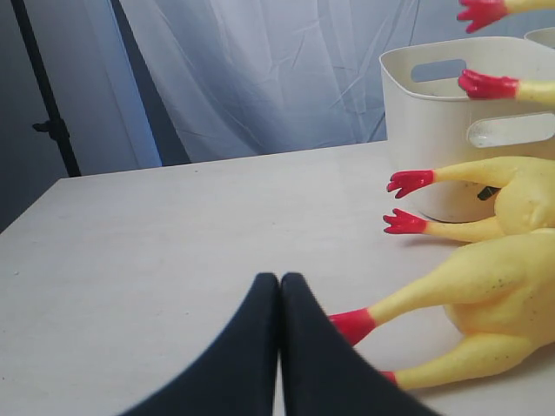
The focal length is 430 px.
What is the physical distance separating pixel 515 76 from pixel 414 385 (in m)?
0.429

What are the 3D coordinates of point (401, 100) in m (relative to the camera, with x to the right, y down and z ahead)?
(0.130, -0.113, 0.446)

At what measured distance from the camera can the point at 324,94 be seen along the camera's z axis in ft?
2.647

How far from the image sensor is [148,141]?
104.9 cm

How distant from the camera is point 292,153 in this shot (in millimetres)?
687

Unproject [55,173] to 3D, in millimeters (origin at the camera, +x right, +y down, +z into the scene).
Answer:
(-518, -81, 1002)

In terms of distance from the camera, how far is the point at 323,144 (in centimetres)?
86.9

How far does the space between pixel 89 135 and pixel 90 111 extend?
0.067 metres

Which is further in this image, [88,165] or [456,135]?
[88,165]

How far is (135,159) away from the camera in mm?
1098

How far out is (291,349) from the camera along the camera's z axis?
8.3 cm

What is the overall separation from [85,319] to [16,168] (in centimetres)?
77.1

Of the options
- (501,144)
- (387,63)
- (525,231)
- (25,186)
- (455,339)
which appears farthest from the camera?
(25,186)

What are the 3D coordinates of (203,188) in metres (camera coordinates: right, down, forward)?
(-0.109, -0.029, 0.625)

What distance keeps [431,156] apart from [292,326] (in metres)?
0.380

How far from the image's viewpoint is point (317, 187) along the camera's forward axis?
578mm

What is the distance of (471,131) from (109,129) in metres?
0.906

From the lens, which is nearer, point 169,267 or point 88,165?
point 169,267

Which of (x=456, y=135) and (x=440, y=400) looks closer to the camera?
(x=440, y=400)

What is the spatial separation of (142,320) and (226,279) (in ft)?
0.285

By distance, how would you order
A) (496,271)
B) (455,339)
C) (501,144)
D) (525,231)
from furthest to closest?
(501,144), (525,231), (455,339), (496,271)

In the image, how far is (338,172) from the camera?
607mm

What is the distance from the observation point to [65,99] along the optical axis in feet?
3.339
